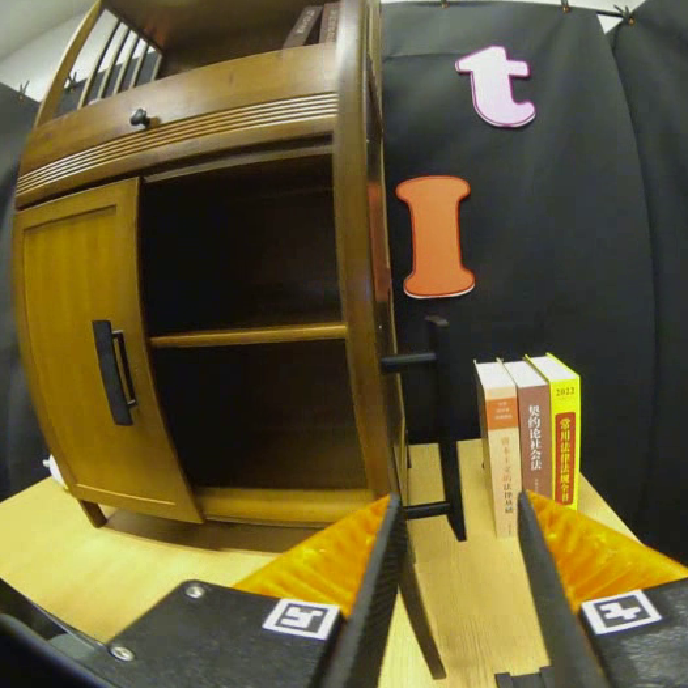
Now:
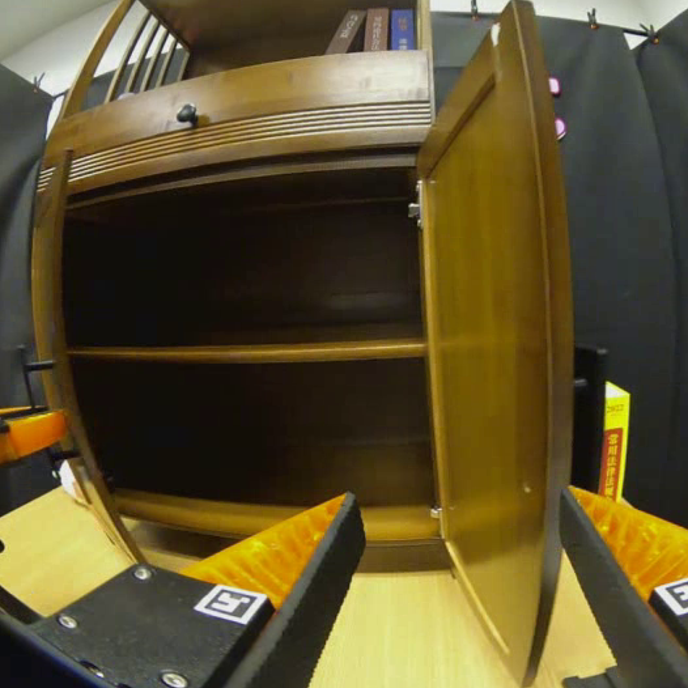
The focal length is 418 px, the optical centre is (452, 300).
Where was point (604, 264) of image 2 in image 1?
[578, 248]
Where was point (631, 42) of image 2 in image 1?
[605, 23]
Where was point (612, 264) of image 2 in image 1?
[587, 248]
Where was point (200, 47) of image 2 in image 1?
[172, 49]
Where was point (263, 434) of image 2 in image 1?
[238, 422]
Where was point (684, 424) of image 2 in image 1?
[667, 410]
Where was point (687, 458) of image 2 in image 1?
[670, 449]
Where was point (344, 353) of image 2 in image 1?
[283, 337]
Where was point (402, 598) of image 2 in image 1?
hidden
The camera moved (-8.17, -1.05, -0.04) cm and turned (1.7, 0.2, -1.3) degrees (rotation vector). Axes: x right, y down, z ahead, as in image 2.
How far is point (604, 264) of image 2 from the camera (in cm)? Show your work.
Same point in image 1: (578, 248)
Lens distortion: too large to triangulate
Estimated depth ≈ 114.7 cm
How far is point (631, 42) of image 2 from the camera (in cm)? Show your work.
Same point in image 1: (605, 23)
Lens distortion: too large to triangulate
Estimated depth ≈ 118.5 cm
